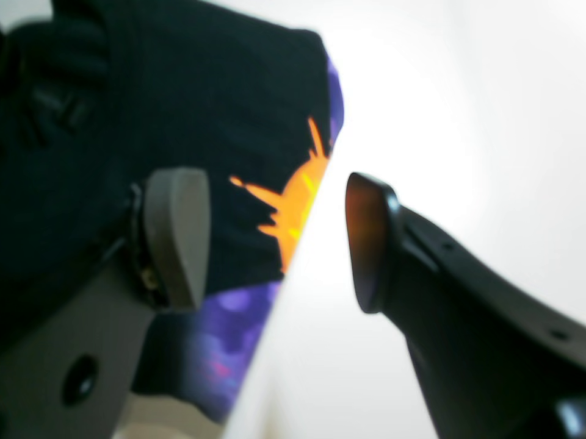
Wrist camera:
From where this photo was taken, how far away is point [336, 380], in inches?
7.3 in
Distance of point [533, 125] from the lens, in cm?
24.8 cm
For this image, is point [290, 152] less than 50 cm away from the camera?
Yes
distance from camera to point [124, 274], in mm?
78 mm
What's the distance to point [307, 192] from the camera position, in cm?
21.5 cm
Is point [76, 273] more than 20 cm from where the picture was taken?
No
